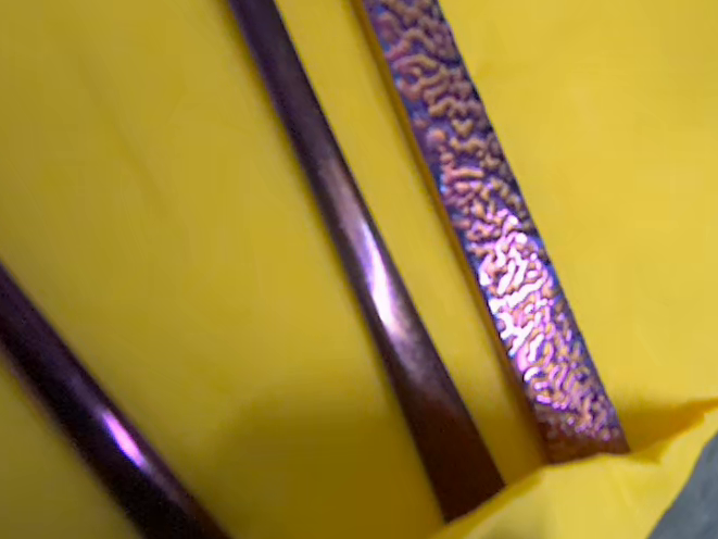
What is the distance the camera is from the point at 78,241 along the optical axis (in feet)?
0.276

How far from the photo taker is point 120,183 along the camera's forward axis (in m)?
0.085

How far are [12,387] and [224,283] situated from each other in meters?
0.022

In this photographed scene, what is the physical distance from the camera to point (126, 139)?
0.276ft

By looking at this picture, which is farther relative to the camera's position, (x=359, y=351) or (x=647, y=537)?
(x=647, y=537)

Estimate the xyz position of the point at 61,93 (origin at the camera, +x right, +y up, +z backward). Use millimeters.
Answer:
(-29, 17, -81)

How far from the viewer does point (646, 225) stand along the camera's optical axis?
0.118 m

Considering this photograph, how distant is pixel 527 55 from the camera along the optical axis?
0.337 feet

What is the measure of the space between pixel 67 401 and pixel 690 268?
0.099m

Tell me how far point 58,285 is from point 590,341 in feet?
0.252

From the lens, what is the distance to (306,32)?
9.0cm

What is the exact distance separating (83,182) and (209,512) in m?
0.039

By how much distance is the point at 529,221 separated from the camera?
10.6 centimetres

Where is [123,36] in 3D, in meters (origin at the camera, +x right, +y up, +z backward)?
(-0.024, 0.023, -0.082)

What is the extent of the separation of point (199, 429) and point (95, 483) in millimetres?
11

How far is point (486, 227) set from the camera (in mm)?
104

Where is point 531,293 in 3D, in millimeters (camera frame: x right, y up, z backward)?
(27, -3, -109)

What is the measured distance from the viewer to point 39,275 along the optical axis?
3.28 inches
